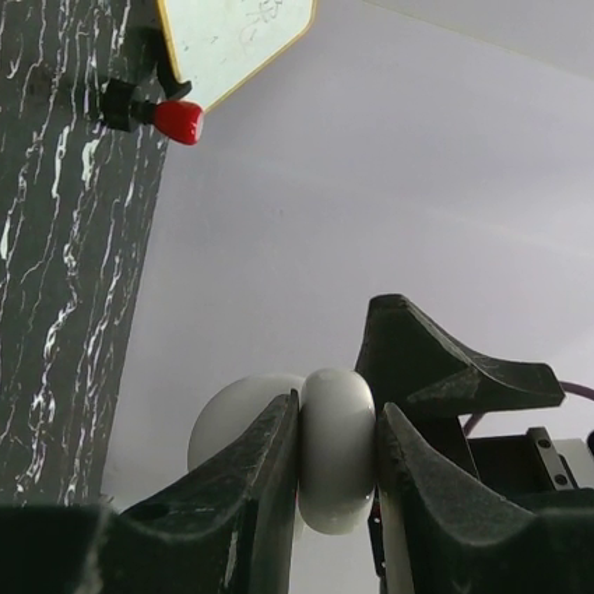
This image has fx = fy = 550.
the red-capped knob @ column 178, row 119 grasp width (m): 0.040
the red-capped knob @ column 178, row 119 observed depth (m): 0.458
